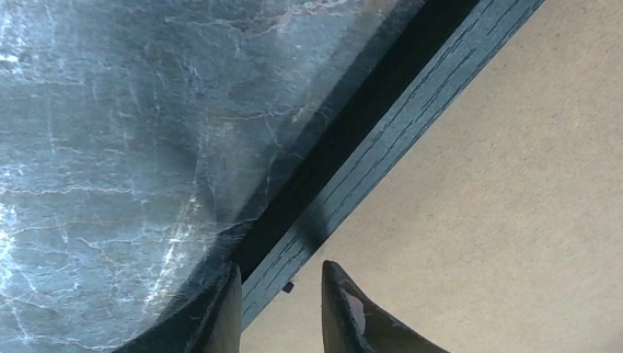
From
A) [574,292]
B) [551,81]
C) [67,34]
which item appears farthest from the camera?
[574,292]

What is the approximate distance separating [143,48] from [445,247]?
4.93 inches

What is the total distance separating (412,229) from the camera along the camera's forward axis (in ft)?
0.554

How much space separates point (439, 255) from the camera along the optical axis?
18.0 cm

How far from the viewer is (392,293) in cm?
19.0

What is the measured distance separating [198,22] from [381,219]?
3.51 inches

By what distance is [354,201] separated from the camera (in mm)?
147

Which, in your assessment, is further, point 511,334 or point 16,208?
point 511,334

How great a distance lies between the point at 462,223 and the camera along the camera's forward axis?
172mm

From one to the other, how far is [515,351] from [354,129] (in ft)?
0.622

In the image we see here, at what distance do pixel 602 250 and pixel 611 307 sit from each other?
6.5cm

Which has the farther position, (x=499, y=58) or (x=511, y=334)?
(x=511, y=334)

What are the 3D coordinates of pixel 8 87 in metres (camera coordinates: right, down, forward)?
(-0.068, -0.020, 0.104)

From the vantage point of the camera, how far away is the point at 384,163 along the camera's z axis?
0.461 feet

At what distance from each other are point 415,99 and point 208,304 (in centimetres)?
7.4

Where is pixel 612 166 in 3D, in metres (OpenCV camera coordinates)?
(0.104, -0.003, 0.169)

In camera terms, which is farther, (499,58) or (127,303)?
(127,303)

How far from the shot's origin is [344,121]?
0.438ft

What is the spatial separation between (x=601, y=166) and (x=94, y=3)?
16.3cm

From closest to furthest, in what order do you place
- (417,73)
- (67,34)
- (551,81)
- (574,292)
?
(67,34)
(417,73)
(551,81)
(574,292)

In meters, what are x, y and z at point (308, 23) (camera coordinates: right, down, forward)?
(-0.001, -0.036, 0.114)

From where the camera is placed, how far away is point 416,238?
0.565ft

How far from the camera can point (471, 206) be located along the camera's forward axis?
0.168m
